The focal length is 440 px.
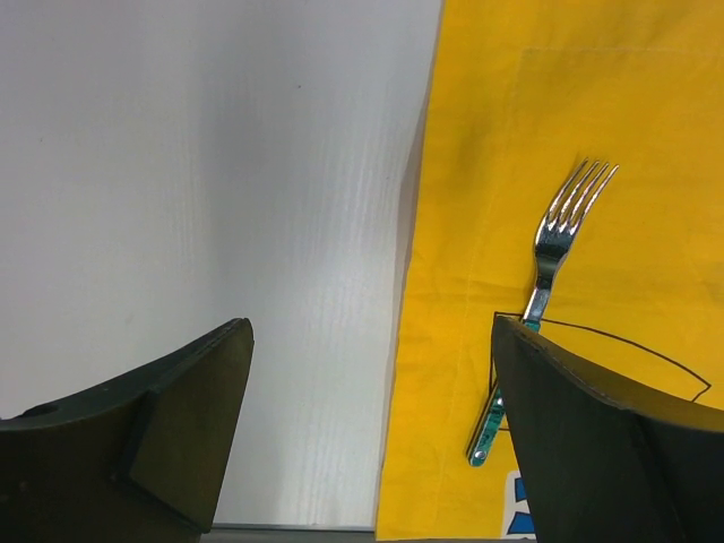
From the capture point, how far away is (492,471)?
1.035ft

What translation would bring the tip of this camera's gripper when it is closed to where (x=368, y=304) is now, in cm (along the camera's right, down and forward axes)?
(-0.1, 0.1, 12.1)

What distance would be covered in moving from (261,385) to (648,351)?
10.10 inches

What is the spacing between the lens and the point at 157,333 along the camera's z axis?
268 mm

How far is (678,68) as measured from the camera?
0.756 ft

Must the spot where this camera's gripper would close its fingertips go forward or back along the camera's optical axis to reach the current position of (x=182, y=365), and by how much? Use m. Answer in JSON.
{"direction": "back", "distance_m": 0.049}

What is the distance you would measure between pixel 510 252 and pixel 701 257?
0.403 feet

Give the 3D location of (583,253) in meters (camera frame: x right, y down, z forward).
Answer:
(0.130, -0.011, 0.265)

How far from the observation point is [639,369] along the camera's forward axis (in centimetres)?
29.6

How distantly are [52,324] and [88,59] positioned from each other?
0.502 ft

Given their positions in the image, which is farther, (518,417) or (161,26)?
(161,26)

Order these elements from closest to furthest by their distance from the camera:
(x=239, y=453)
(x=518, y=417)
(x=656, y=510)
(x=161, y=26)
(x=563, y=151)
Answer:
(x=656, y=510)
(x=518, y=417)
(x=161, y=26)
(x=563, y=151)
(x=239, y=453)

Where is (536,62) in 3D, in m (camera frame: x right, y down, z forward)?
(0.088, -0.109, 0.228)

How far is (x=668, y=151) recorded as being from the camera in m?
0.246

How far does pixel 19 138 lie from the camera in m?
0.228

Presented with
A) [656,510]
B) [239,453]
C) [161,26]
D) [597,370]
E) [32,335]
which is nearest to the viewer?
[656,510]

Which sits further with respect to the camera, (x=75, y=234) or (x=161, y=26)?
(x=75, y=234)

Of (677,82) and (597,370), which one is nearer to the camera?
(597,370)

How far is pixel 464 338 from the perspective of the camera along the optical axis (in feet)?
0.915

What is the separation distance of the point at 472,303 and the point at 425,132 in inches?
4.14

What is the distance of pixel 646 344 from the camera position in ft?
0.950

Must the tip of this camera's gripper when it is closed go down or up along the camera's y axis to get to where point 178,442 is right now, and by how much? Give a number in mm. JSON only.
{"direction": "down", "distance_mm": 18}

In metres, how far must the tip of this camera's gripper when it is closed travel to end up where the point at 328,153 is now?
0.125

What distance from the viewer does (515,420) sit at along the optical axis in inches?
4.90

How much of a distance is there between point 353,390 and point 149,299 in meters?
0.138

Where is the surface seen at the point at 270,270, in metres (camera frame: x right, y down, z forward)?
(-0.057, -0.001, 0.259)
